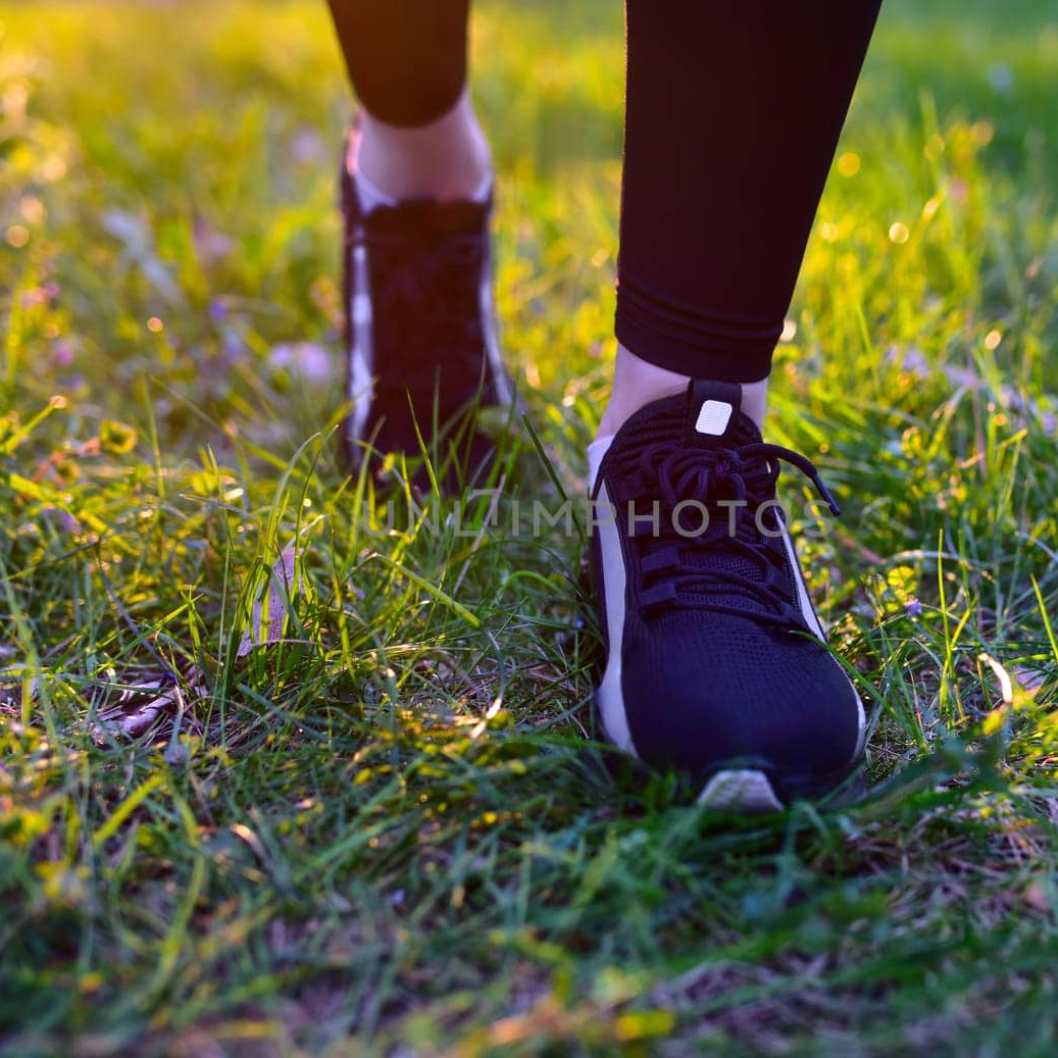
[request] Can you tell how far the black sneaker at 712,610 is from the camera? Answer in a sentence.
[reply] The depth of the black sneaker at 712,610 is 55.9 centimetres.
